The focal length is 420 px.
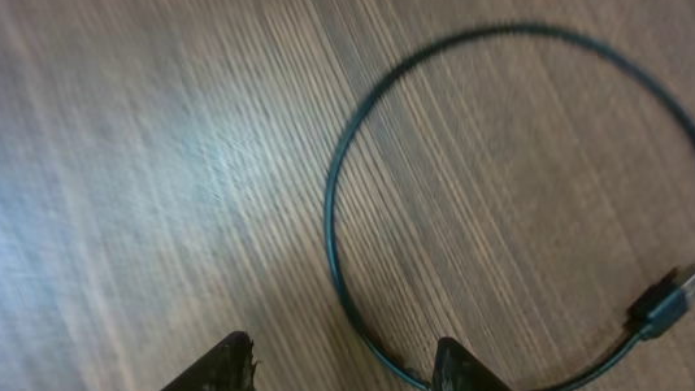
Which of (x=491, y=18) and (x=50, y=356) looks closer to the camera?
(x=50, y=356)

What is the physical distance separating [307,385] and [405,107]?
0.331 feet

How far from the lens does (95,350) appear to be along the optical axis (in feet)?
0.41

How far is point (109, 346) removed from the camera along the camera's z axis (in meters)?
0.13

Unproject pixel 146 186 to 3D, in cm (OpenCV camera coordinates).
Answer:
(-6.4, -0.3, 13.3)

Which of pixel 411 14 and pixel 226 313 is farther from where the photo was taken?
pixel 411 14

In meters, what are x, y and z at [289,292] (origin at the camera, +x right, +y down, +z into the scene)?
(-0.019, 0.032, 0.138)

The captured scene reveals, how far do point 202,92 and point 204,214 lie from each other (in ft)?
0.13

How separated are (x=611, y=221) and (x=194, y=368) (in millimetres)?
159

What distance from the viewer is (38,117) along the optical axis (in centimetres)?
13.0

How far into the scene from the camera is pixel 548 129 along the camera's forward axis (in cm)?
16.2

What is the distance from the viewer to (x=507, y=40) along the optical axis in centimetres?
16.3

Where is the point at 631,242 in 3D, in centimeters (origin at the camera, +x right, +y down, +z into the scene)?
(11.2, 1.8, 16.4)

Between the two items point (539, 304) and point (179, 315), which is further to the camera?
point (539, 304)

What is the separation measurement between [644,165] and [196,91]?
6.82 inches

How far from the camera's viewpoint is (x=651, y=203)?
0.17 m

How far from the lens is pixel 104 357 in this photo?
0.412 ft

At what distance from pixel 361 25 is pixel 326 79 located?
0.03 m

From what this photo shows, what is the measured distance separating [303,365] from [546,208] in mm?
105

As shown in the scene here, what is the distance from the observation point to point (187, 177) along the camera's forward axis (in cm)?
13.6

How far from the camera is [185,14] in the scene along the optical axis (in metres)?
0.14
